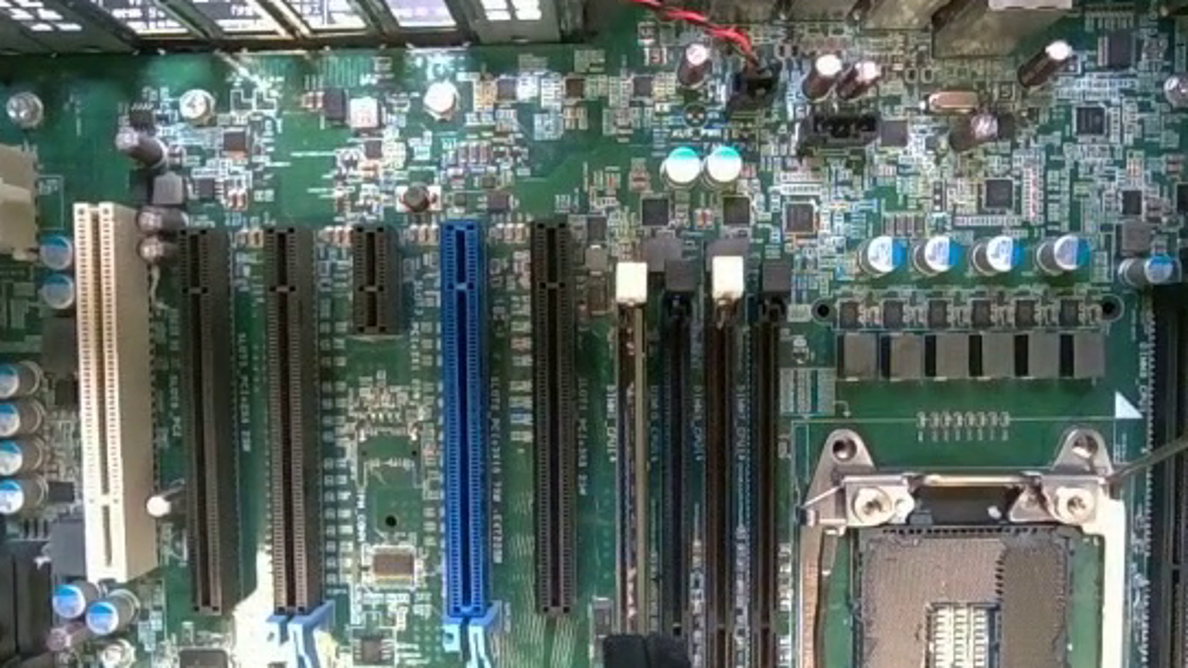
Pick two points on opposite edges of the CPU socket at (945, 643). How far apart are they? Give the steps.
Real size ≈ 4.8 cm
Opposite edges: (858, 643), (1064, 643)
Apparent size = 1064 - 858 = 206 px
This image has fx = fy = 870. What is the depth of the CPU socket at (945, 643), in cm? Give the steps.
Depth = focal length * real size / apparent size = 870 * 4.8 / 206 = 20.3 cm
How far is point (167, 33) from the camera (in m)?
0.194
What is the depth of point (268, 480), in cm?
20.5
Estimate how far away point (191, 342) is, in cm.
19.8
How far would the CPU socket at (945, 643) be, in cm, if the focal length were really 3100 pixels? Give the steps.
Depth = focal length * real size / apparent size = 3100 * 4.8 / 206 = 72.2 cm
